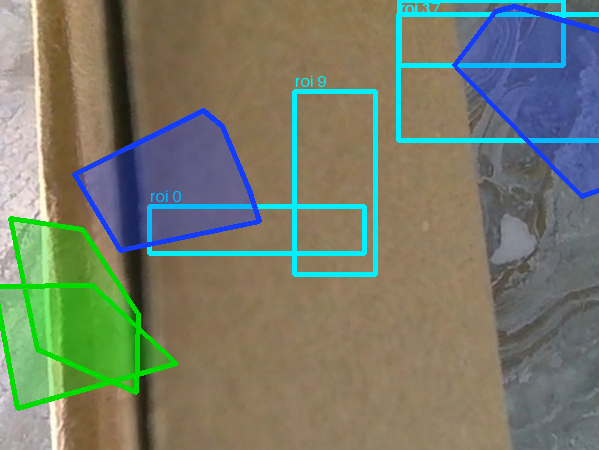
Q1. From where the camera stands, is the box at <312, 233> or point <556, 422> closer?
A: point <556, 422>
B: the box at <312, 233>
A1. B

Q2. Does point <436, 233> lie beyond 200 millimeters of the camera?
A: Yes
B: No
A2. B

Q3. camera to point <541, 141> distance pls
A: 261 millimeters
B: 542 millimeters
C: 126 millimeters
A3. A

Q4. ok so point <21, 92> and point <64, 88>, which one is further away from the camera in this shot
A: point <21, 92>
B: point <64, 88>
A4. A

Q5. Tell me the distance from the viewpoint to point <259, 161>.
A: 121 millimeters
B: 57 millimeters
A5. B

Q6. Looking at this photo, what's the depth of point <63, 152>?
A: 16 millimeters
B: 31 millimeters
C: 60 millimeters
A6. C

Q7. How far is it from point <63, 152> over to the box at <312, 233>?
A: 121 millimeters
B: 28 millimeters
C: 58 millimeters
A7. B

